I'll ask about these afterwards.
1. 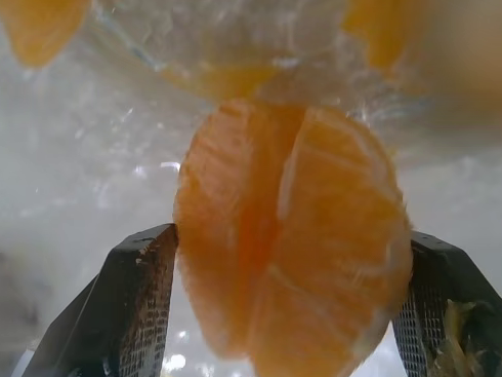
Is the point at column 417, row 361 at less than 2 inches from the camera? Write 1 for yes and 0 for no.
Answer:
0
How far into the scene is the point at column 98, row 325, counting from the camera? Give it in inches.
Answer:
2.5 inches.
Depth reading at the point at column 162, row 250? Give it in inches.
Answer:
3.5 inches.
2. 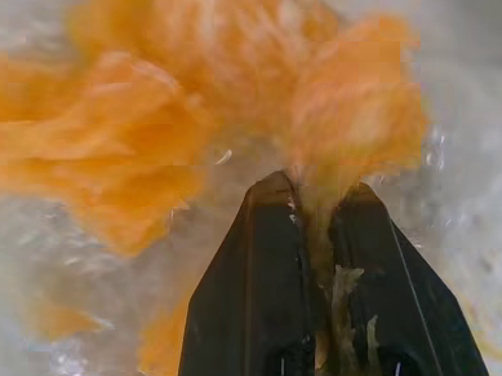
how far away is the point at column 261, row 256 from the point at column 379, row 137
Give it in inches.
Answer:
1.1 inches.
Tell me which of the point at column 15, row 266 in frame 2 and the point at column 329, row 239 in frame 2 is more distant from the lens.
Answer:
The point at column 15, row 266 in frame 2.
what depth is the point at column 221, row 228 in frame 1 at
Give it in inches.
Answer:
3.4 inches.
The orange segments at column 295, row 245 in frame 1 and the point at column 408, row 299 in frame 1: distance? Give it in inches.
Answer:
1.0 inches.
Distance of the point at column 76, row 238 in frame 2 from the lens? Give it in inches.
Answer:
4.6 inches.
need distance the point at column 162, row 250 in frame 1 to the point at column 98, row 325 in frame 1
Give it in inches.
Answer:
1.1 inches.
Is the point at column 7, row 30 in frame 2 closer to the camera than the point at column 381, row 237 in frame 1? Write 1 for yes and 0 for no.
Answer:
0
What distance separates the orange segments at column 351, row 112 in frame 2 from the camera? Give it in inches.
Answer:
3.2 inches.
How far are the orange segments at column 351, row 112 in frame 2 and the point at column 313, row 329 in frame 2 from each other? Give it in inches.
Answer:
1.4 inches.
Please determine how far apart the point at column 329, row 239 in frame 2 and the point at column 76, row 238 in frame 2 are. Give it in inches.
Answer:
2.5 inches.
